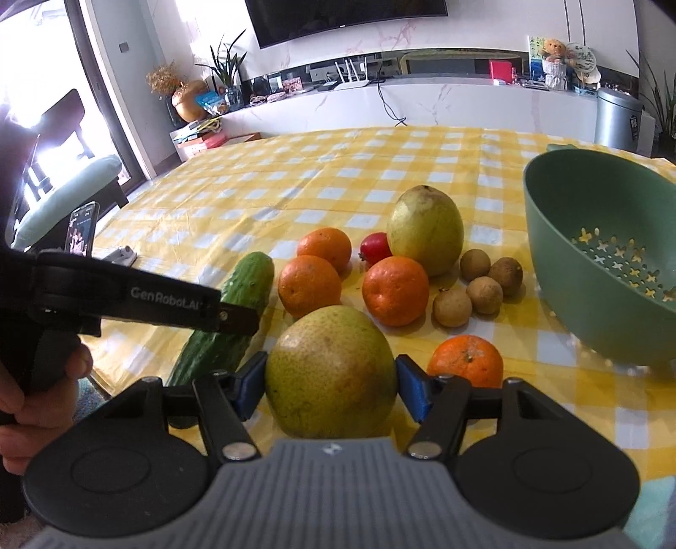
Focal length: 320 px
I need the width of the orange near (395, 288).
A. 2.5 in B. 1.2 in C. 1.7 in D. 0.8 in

C. 1.7 in

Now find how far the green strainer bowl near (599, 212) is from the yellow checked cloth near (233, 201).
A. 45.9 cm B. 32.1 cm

A. 45.9 cm

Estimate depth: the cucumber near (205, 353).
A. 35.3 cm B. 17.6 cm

B. 17.6 cm

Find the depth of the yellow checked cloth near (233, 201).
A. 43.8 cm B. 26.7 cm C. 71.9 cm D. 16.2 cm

A. 43.8 cm

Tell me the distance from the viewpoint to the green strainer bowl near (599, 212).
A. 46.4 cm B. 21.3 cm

B. 21.3 cm

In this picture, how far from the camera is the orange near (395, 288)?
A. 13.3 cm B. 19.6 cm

B. 19.6 cm

